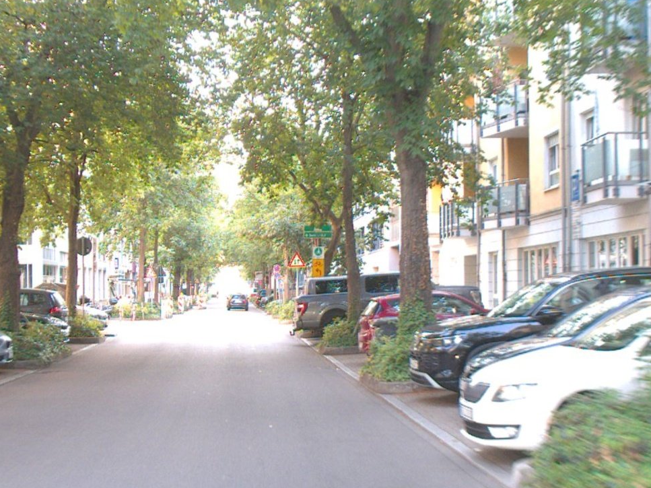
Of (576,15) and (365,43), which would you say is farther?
(365,43)

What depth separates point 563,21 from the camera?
1025 cm

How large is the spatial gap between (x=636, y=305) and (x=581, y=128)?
18.2 m

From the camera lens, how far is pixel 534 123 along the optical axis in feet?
108

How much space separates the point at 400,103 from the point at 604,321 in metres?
7.85

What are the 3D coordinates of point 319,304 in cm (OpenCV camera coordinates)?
(-19, 175, 3281)

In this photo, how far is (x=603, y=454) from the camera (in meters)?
7.65

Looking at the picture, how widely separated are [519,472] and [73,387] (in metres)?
10.8

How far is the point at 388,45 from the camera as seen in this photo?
17460 millimetres

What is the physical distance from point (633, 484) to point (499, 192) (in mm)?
28539

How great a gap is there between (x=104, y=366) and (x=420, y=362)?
1059 cm

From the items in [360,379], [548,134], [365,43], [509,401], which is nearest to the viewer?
[509,401]

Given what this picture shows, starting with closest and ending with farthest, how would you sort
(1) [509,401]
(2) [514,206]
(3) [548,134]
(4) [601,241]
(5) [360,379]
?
(1) [509,401]
(5) [360,379]
(4) [601,241]
(3) [548,134]
(2) [514,206]

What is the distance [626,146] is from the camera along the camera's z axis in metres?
23.8

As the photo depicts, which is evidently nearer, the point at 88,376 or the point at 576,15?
the point at 576,15

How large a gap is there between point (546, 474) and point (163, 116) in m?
17.8

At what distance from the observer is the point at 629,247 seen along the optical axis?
2553cm

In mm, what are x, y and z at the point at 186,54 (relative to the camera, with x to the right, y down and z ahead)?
(-2753, -3568, 21562)

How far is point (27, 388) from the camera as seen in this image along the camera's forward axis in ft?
60.4

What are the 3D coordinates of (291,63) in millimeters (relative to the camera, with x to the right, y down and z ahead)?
(-955, -4757, 30368)

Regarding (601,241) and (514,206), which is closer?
(601,241)

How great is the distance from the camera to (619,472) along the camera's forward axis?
712cm

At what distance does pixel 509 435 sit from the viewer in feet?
32.6
